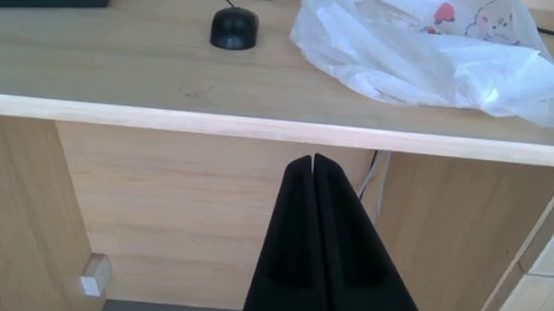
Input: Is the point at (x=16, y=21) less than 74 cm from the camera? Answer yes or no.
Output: yes
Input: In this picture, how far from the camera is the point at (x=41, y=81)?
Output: 34.7 cm
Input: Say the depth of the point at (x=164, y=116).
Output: 32.0 cm
